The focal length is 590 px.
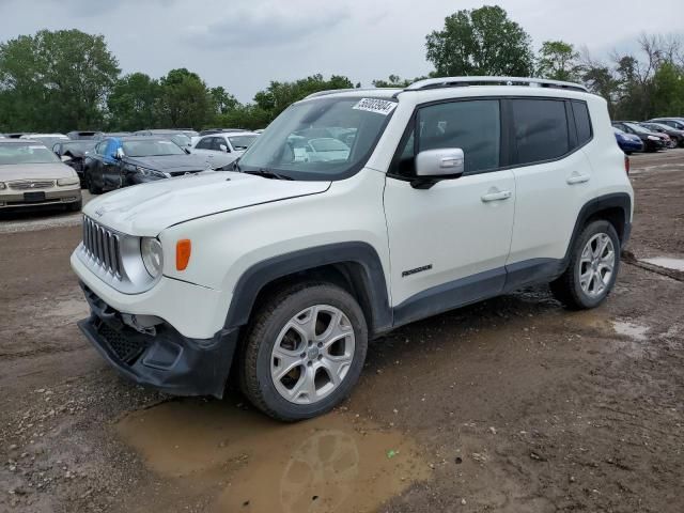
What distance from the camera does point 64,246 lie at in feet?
28.0

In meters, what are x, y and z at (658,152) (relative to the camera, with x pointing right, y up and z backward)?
(14.70, 4.84, -27.41)

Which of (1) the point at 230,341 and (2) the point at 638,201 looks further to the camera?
(2) the point at 638,201

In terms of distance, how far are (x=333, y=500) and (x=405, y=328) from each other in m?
2.20

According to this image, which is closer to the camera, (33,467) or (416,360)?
(33,467)

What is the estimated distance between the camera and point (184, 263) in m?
2.88

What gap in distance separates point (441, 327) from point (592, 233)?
1.49m

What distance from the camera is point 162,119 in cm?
6888

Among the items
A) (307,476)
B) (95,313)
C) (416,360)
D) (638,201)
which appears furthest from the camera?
(638,201)

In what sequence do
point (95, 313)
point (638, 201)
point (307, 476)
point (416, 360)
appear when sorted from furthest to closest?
point (638, 201) → point (416, 360) → point (95, 313) → point (307, 476)

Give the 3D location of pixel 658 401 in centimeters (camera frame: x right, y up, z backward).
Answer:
(191, -87, -355)

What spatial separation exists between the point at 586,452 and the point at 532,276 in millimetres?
1711

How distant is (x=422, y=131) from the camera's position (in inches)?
150

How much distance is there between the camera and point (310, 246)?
3.17m

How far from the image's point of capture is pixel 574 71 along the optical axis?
197 ft

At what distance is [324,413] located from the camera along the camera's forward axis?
11.3 feet

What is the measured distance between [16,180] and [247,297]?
33.2 feet

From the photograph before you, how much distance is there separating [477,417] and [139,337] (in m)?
1.95

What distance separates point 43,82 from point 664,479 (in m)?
85.7

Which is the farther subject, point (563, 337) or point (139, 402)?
point (563, 337)

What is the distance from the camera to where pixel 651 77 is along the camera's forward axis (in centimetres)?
5566

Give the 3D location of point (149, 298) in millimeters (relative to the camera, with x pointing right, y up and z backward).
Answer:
(-961, -210, -2943)

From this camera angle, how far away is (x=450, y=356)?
426cm
